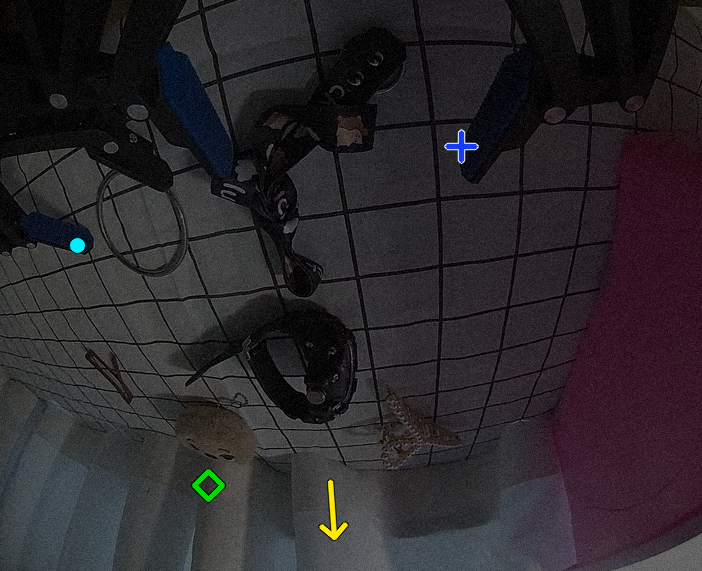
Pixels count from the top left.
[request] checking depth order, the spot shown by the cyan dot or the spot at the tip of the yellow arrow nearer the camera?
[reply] spot shown by the cyan dot
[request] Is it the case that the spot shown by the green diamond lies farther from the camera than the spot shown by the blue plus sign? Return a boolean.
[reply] true
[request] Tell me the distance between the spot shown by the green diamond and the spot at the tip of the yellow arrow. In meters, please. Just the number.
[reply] 0.132
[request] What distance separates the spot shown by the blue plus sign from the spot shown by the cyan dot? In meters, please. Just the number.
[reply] 0.224
